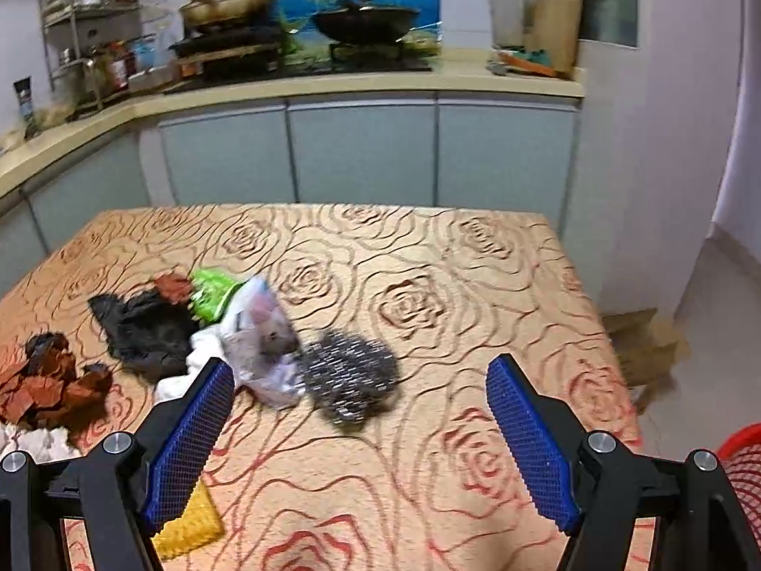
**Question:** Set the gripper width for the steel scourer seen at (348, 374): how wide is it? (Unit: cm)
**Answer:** Around 5.7cm, I'd say.

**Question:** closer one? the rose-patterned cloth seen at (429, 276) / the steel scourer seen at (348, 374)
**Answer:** The closer one is the steel scourer.

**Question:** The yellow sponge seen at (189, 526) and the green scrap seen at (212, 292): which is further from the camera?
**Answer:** Looks like the green scrap.

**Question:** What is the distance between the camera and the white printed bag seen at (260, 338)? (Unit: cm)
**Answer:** 22.2cm.

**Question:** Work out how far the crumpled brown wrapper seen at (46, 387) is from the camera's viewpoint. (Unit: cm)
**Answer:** Maybe 19.0cm.

